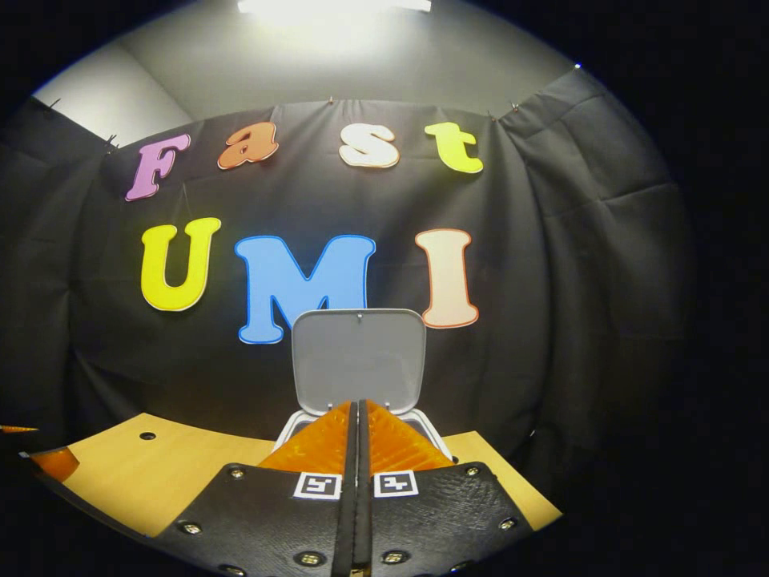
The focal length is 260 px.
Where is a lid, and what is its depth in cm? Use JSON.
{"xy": [358, 345], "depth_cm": 35.9}
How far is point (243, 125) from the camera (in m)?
0.65
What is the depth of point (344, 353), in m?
0.36
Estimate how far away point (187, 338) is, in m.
0.59
